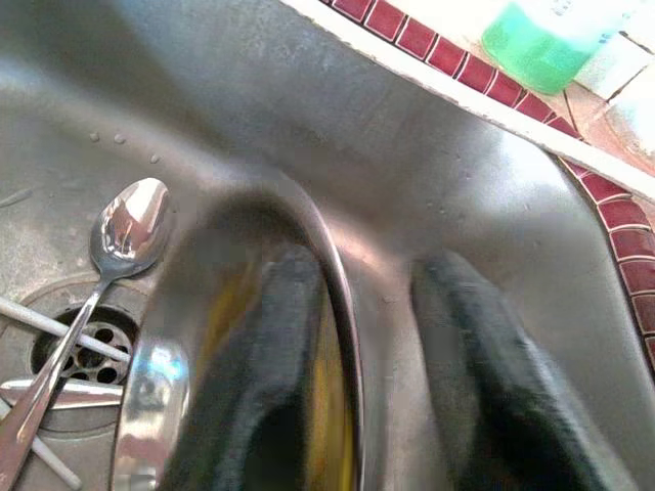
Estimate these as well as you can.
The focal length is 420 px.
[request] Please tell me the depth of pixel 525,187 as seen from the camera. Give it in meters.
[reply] Somewhere near 0.223 meters.
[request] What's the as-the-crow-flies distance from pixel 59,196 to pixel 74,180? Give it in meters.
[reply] Estimated: 0.014 meters.
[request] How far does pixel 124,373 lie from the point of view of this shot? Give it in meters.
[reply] I'd say 0.223 meters.
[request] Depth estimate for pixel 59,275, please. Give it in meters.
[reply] It's about 0.230 meters away.
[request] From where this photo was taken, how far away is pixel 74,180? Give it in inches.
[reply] It's roughly 10.3 inches from the lens.
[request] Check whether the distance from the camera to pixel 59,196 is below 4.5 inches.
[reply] no
